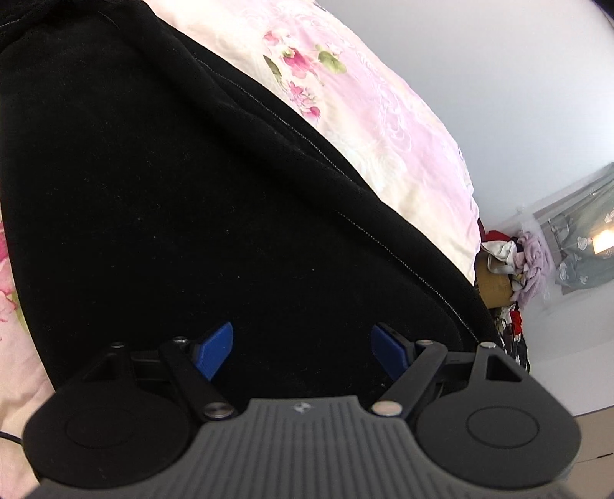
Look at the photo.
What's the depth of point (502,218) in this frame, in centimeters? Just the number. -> 157.2
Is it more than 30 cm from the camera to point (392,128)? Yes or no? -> yes
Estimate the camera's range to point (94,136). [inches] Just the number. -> 6.1
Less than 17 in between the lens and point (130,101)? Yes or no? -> yes
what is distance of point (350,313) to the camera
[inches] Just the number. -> 8.9
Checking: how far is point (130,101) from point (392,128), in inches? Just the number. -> 13.6
